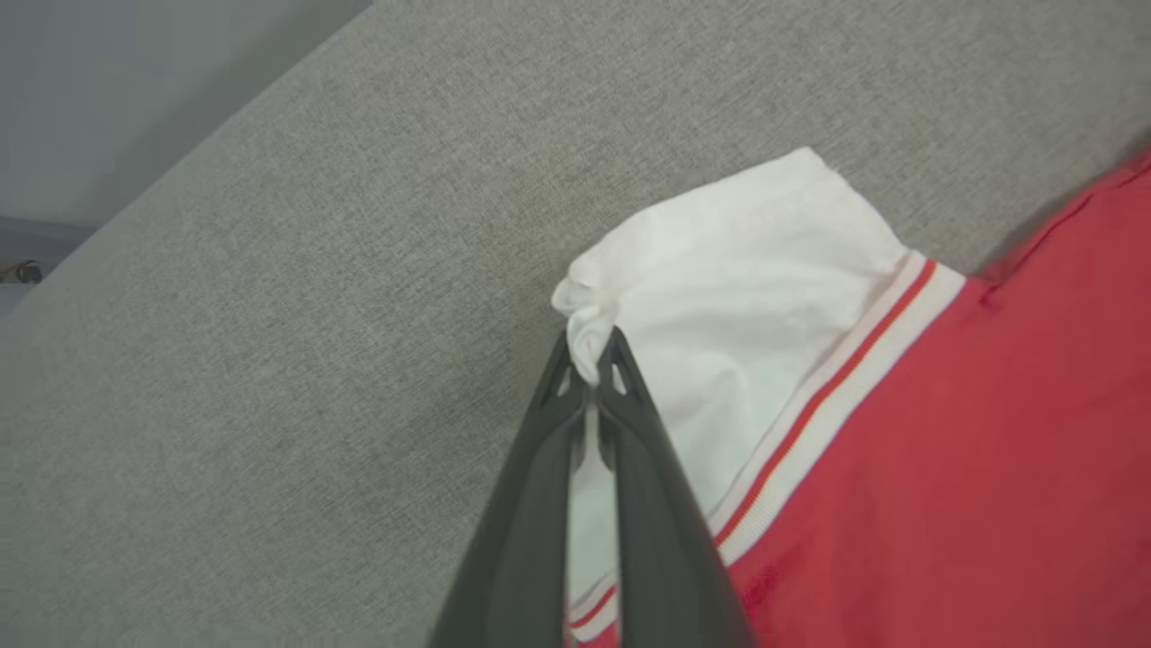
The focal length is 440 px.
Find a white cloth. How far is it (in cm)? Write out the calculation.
Pixel: (741, 273)
Endpoints: (652, 207), (803, 377)
Apparent size = √((803 - 652)² + (377 - 207)²) = 227 px
Actual size ≈ 7.0 cm
Depth = focal length · actual size / apparent size = 440 · 7.0 / 227 = 13.6 cm
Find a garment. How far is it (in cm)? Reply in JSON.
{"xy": [905, 401], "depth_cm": 12.6}
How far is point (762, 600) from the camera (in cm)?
12.8
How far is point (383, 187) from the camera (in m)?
0.131
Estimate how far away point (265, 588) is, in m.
0.130
